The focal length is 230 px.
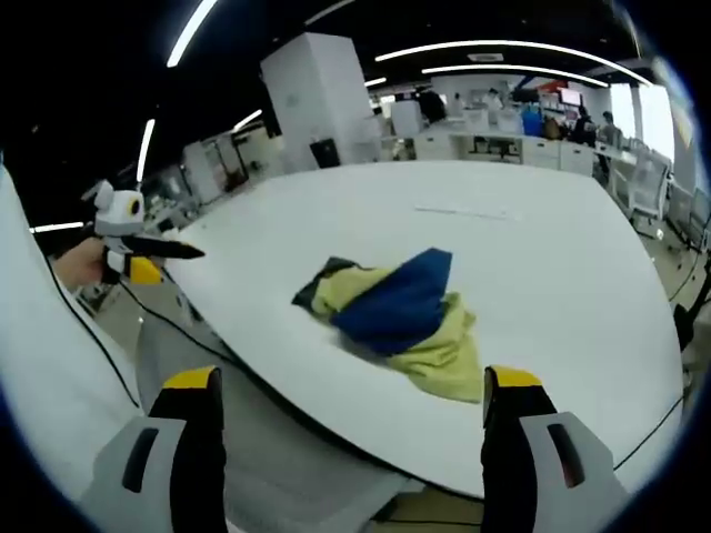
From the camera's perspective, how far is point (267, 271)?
0.577 metres

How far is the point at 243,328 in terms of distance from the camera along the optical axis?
0.422 meters

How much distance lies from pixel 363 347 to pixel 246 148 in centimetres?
789.0

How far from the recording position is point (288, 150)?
10.771 ft

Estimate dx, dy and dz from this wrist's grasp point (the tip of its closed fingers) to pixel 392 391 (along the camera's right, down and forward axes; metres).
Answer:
(0.039, 0.097, 0.132)

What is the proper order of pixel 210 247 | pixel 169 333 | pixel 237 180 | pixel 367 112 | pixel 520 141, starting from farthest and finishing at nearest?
1. pixel 237 180
2. pixel 367 112
3. pixel 520 141
4. pixel 210 247
5. pixel 169 333

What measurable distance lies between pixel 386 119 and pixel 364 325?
288.9 centimetres

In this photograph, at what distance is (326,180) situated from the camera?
1.246 meters

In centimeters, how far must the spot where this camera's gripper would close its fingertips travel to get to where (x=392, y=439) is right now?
16.1

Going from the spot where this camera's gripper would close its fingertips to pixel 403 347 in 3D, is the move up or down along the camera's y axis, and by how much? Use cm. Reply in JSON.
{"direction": "down", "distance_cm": 4.4}

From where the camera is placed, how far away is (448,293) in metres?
0.344

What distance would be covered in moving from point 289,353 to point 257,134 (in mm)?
7867

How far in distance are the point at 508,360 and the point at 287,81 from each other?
147.83 inches

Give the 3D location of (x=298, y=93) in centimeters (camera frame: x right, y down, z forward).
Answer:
(-73.8, -241.4, 256.9)

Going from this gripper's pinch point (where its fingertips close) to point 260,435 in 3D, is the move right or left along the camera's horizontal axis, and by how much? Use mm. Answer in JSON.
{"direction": "left", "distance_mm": 142}

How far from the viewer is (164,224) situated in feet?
14.494

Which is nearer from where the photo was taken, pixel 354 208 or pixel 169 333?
pixel 169 333

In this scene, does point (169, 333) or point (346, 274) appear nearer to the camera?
point (346, 274)

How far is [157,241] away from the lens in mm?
286

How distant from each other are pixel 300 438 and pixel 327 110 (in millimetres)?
3228

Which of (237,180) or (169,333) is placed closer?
(169,333)

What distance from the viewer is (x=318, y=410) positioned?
0.259 m

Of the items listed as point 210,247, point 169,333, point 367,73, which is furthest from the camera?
point 367,73

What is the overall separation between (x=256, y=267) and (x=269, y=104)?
359.0 centimetres

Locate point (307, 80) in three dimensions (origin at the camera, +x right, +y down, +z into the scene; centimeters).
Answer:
(-58.9, -249.2, 237.5)

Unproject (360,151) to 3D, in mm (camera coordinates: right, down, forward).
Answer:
(127, -1639, 3054)

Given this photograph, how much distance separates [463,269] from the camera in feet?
1.317
